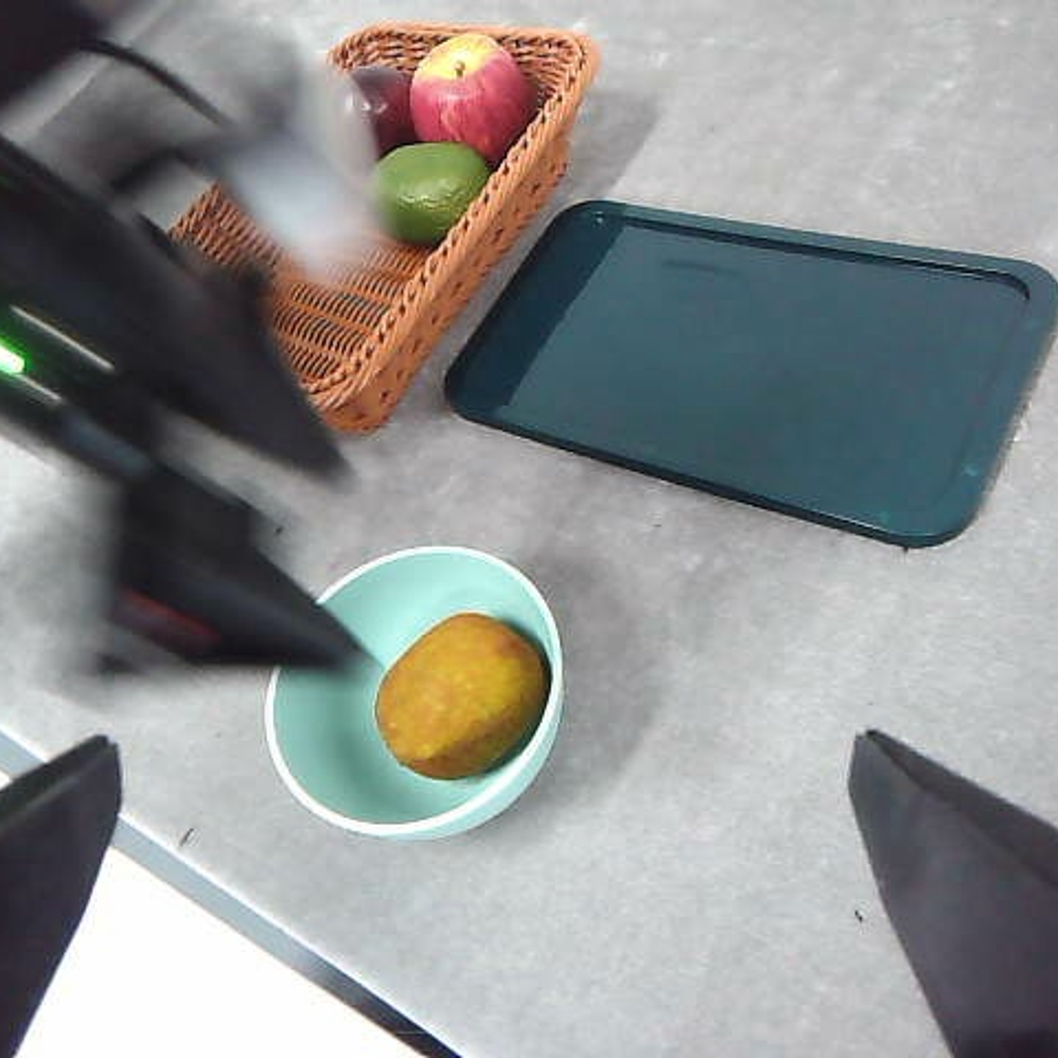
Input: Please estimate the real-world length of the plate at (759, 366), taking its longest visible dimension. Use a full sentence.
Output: A ruler laid along the plate at (759, 366) would read about 27.0 cm.
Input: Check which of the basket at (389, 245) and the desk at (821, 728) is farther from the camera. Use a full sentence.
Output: In this photo, of the basket at (389, 245) and the desk at (821, 728), the more distant one is the basket.
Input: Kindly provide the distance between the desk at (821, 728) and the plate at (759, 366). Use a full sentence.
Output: Taking depth into account, the desk at (821, 728) and the plate at (759, 366) are 18.4 cm apart.
